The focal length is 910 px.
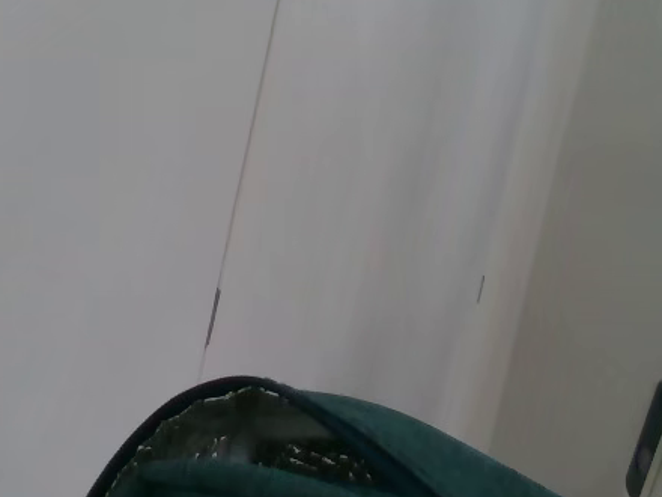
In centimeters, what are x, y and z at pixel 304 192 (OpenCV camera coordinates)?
(-2.1, -4.4, 71.4)

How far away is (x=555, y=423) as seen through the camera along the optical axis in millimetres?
1501

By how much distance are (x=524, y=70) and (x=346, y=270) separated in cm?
49.1

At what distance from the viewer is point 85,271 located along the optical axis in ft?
1.647

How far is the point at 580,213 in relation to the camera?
4.915 feet

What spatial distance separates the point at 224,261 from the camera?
0.632 meters

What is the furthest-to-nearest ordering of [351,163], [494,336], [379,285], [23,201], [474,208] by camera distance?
[494,336]
[474,208]
[379,285]
[351,163]
[23,201]

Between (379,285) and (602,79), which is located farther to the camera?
(602,79)

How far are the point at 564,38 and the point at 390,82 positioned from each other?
61.5cm

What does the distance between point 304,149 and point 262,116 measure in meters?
0.073

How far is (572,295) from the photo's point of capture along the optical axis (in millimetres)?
1497

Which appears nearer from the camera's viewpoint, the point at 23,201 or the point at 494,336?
the point at 23,201

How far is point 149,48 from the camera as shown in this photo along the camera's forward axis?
0.505 metres

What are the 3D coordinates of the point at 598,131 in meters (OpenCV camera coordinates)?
(0.425, -0.187, 1.493)

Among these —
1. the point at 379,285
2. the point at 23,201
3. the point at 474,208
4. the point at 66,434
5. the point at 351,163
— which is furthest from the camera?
the point at 474,208

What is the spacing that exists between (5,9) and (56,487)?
0.274 metres

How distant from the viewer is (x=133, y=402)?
1.891 ft

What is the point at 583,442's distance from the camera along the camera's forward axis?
148.4cm

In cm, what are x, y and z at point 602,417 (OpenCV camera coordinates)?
(42.2, 26.4, 147.2)

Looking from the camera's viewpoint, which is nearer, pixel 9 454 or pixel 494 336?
pixel 9 454

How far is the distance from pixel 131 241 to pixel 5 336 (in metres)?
0.101

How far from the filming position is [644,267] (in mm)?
1456

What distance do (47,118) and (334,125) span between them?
1.061 ft
